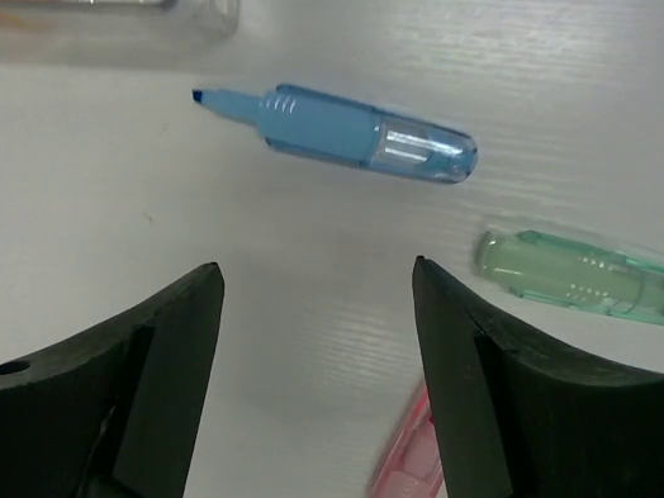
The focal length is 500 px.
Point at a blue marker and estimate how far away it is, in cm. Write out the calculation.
Position in the image: (299, 121)
Opposite edges: (194, 95), (474, 165)
Apparent size = sqrt((474 - 194)**2 + (165 - 95)**2) = 289 px
Physical size ~ 12.0 cm
Distance from the camera = focal length * physical size / apparent size = 500 * 12.0 / 289 = 20.8 cm
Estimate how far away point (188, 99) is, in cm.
21.8
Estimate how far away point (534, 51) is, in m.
0.197
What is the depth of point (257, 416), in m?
0.239
